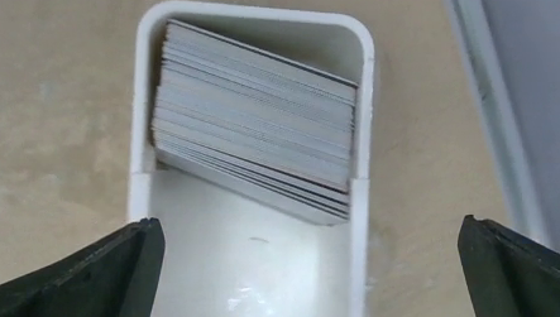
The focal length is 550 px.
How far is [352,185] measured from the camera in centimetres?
23.3

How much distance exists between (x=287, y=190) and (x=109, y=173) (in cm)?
9.8

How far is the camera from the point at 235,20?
22.8 centimetres

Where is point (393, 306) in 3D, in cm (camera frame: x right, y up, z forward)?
(6.2, -8.0, 30.3)

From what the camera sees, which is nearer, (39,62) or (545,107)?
(39,62)

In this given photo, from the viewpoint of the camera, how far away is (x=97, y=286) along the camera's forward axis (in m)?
0.111

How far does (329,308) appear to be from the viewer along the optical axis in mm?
274

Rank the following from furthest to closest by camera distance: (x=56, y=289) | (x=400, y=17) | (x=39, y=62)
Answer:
1. (x=400, y=17)
2. (x=39, y=62)
3. (x=56, y=289)

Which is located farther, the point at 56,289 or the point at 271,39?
the point at 271,39

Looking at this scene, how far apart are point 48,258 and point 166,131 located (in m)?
0.100

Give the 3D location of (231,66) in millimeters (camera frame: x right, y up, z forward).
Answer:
(-20, 39, 229)

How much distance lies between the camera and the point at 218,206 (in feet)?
0.926

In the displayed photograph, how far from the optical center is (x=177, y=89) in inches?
8.85

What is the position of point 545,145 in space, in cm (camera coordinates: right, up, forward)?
(16.6, 0.8, 33.2)

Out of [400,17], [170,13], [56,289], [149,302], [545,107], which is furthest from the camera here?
[545,107]

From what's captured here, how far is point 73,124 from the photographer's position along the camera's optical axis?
0.899 ft

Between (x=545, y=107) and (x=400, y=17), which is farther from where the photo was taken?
(x=545, y=107)

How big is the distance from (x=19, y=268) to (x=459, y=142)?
0.236m

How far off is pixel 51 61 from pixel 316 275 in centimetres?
17.0

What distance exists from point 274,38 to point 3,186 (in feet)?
0.483

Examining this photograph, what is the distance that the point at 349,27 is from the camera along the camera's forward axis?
231 mm

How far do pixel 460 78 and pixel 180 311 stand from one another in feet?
0.648

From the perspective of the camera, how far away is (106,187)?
0.277 meters
